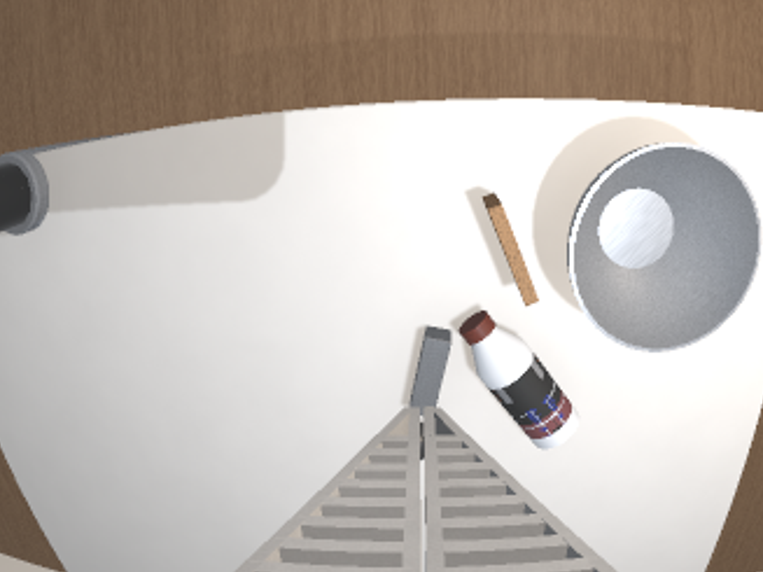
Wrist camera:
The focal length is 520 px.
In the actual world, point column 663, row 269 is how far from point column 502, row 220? 0.170 metres
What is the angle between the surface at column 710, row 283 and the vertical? 26°
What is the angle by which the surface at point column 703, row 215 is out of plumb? 37°
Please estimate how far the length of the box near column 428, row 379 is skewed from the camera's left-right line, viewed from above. 80°
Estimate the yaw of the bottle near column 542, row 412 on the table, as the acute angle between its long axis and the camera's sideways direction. 51°
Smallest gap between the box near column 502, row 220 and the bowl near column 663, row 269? 0.030 metres
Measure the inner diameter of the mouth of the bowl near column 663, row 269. 0.158 metres
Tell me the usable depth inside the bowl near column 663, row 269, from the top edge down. 0.079 metres
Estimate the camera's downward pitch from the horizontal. 70°
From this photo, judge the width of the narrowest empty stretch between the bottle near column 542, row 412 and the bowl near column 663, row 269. 0.069 metres
